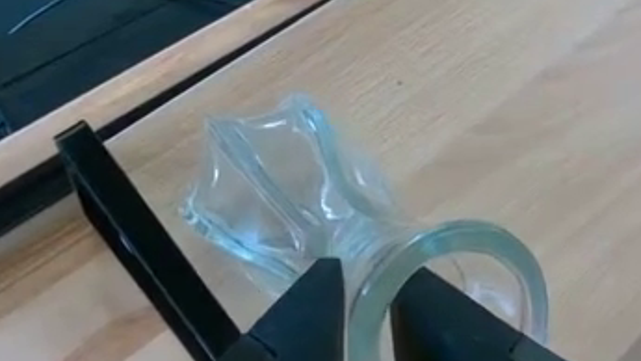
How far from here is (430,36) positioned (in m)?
0.26

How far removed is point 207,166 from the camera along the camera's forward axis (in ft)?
0.71

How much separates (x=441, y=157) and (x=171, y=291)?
0.12 meters

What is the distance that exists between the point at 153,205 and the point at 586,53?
0.21 meters

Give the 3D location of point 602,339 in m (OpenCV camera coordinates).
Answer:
(0.121, 0.068, 0.257)

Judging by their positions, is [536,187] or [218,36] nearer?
[536,187]

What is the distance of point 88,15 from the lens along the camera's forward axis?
0.72 m

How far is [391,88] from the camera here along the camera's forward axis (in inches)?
9.74

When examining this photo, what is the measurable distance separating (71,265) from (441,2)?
0.24 m

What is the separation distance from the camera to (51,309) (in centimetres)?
33.0

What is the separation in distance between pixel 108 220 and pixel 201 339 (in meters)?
0.05

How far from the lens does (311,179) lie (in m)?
0.21

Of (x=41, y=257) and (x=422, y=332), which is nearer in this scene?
(x=422, y=332)

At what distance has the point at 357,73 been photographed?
0.24 meters

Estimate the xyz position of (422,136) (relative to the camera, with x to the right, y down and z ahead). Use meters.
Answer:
(0.042, -0.018, 0.248)

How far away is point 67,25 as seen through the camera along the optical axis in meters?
0.71

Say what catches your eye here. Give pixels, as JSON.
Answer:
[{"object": "clear vase", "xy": [279, 187]}]

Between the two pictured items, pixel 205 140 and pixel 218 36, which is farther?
pixel 218 36
